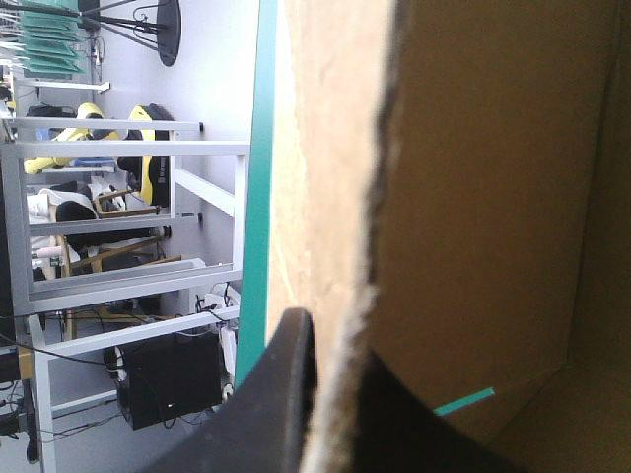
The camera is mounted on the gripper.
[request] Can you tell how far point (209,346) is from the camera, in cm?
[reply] around 245.3 cm
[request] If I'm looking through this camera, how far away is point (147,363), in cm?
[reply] around 237.2 cm
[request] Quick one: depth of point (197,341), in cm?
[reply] around 243.6 cm
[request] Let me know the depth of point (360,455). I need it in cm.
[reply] around 6.1 cm
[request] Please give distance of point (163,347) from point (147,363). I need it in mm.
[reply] around 101 mm
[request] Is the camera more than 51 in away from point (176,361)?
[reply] yes
